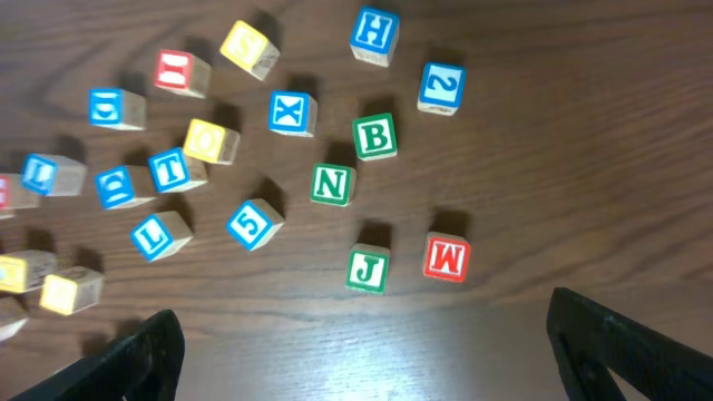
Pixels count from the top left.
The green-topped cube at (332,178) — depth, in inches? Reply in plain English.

10.9 inches or so.

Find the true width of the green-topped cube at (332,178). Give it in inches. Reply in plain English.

1.3 inches or so.

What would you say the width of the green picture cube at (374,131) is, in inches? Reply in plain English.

I'd estimate 1.2 inches.

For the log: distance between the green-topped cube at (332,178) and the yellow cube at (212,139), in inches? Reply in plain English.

About 4.0 inches, straight-line.

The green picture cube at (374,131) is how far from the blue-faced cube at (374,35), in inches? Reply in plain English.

Close to 2.8 inches.

